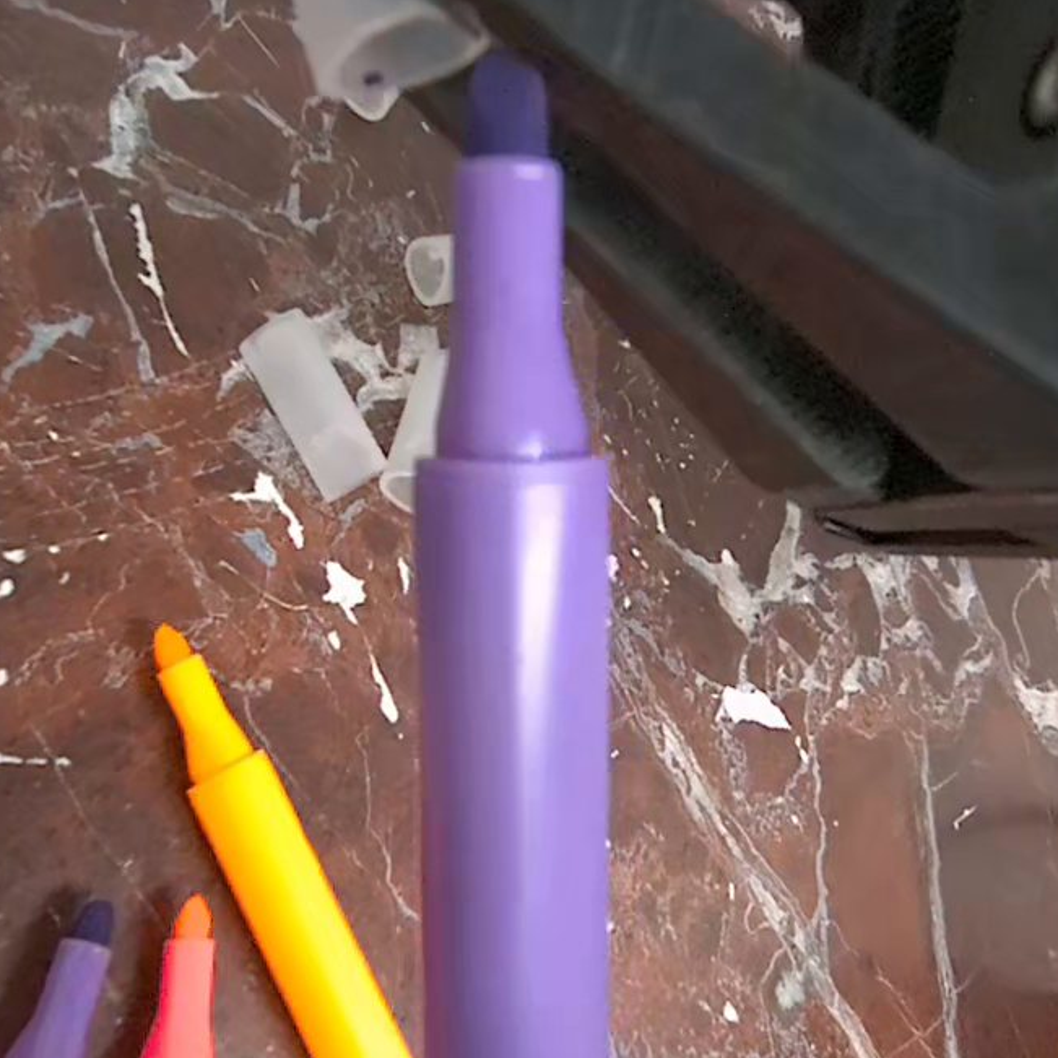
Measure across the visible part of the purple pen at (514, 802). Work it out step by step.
True span ≈ 1.3 cm
Edges: (422, 804), (607, 801)
Apparent span = √((607 − 422)² + (804 − 801)²) = 185 px
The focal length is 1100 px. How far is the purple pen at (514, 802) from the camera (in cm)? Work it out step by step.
Depth = focal length × true span ÷ apparent span = 1100 × 1.3 ÷ 185 = 7.7 cm
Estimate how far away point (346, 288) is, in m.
0.257
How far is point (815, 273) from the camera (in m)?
0.083
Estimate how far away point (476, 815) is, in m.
0.073
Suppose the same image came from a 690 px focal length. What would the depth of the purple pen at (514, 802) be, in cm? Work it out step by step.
Depth = focal length × true span ÷ apparent span = 690 × 1.3 ÷ 185 = 4.8 cm
